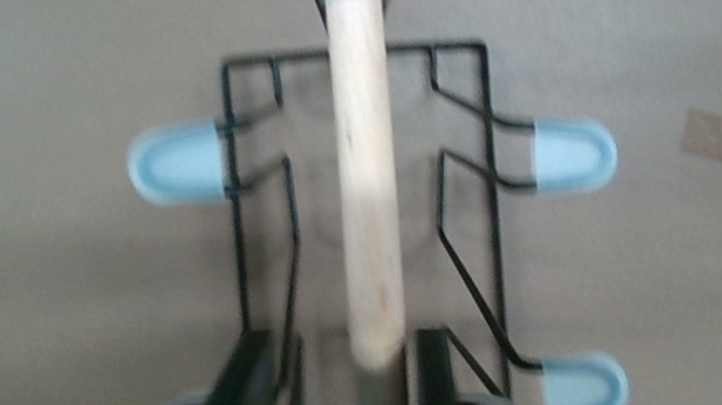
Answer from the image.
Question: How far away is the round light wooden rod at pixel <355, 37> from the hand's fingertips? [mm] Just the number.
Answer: 83

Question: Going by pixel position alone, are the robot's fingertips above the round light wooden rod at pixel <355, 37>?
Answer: no

